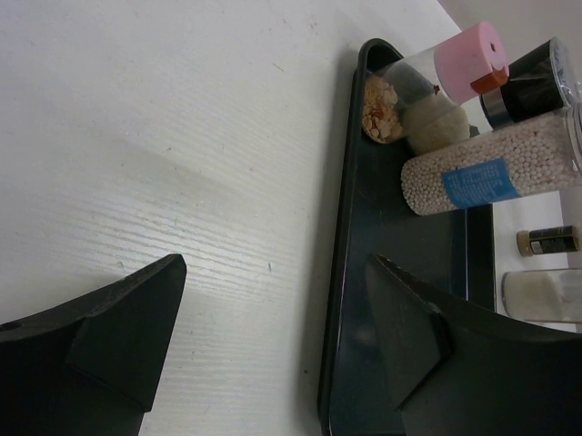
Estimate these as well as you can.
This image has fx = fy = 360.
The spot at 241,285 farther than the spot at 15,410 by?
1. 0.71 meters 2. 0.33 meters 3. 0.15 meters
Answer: 3
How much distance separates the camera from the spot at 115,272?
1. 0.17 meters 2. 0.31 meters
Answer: 1
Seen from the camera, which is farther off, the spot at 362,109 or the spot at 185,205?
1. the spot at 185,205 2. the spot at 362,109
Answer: 2
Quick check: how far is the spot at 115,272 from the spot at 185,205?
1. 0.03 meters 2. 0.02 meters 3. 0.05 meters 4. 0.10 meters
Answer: 3
